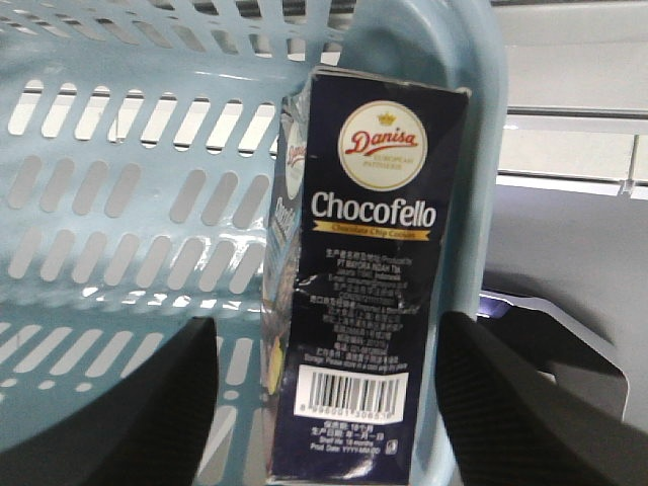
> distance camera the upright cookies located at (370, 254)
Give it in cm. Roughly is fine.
Roughly 13cm.
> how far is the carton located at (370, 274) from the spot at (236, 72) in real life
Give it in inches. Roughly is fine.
Roughly 7in.
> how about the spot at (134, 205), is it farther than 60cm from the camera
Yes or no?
No.
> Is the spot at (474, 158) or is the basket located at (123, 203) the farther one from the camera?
The basket located at (123, 203).
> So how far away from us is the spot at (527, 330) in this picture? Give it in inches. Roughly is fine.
Roughly 34in.
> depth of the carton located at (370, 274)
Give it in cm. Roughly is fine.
Roughly 13cm.
